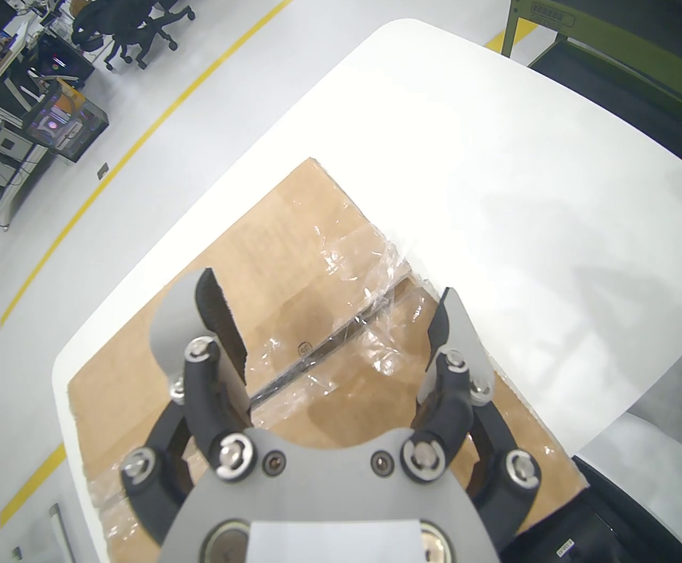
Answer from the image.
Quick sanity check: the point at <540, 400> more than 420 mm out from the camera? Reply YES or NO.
NO.

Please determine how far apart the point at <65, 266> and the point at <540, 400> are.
2490 mm.

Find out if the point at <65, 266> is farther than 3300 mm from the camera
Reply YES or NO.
NO.

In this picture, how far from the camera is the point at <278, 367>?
155 mm.

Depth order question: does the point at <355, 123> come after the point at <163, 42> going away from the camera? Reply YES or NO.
NO.

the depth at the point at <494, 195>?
293 mm.

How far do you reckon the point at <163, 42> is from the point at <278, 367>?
3137 mm.

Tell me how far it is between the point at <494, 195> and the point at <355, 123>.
227 mm.

